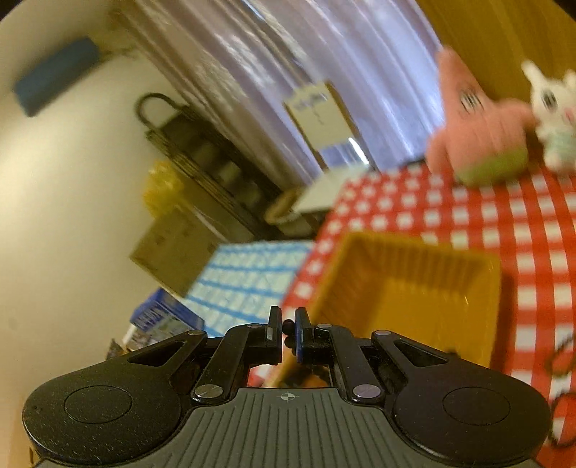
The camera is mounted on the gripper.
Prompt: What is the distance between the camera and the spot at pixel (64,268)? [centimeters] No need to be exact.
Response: About 142 cm.

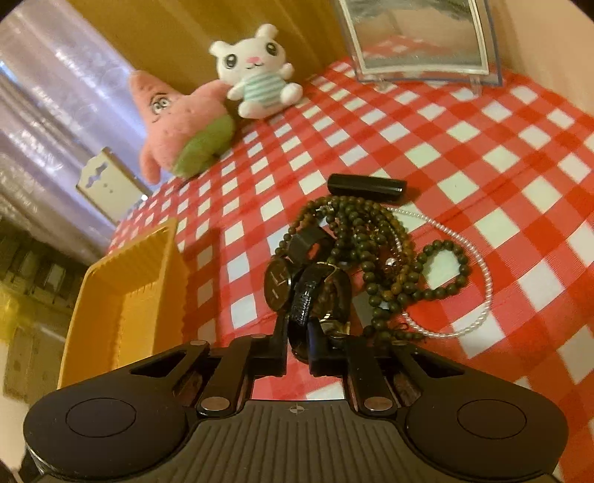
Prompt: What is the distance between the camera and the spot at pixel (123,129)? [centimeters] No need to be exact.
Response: About 117 cm.

